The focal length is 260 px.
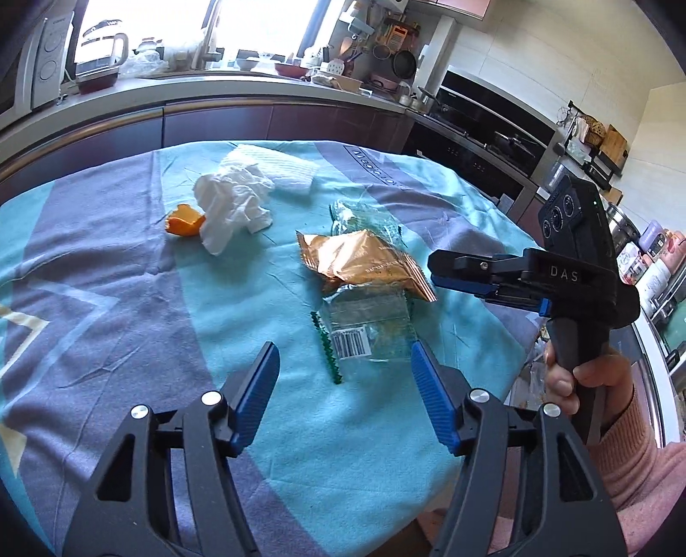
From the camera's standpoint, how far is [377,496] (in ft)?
0.331

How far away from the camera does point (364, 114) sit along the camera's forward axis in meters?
1.042

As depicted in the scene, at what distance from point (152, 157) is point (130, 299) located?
233 mm

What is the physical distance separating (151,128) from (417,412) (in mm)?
642

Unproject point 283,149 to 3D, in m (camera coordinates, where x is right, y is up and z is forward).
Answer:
(-0.094, 0.196, 0.362)

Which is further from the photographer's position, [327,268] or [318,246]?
[318,246]

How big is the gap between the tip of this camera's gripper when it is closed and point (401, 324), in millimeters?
47

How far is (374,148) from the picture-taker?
4.365ft

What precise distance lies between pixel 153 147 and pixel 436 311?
0.613m

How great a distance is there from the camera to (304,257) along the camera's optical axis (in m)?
0.196

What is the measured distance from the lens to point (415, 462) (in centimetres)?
12.0

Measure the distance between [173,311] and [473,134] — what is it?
5.739 ft

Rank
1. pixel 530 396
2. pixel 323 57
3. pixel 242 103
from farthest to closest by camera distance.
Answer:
pixel 323 57 → pixel 530 396 → pixel 242 103

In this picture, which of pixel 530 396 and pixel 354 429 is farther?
pixel 530 396

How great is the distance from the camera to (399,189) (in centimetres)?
37.2

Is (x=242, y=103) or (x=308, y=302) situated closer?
(x=308, y=302)

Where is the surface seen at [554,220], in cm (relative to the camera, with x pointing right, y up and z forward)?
(18.7, 5.1, 17.7)

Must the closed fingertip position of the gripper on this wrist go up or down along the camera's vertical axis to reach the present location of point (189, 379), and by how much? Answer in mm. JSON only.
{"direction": "down", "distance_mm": 20}

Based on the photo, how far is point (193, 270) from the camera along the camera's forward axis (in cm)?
16.7

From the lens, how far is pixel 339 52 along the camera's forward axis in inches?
45.35

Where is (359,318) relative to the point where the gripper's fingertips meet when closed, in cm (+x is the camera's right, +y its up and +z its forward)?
(0.9, 1.0, 2.7)

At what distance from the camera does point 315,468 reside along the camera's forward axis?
106 millimetres

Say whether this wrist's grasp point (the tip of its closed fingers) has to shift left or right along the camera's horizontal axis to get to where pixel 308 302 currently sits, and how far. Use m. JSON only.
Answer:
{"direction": "left", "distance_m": 0.025}

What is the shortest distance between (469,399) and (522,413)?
0.025 metres

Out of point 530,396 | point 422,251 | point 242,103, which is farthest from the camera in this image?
point 530,396

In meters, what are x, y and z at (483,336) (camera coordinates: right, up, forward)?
(0.127, -0.055, 0.215)

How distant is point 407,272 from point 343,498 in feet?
0.516
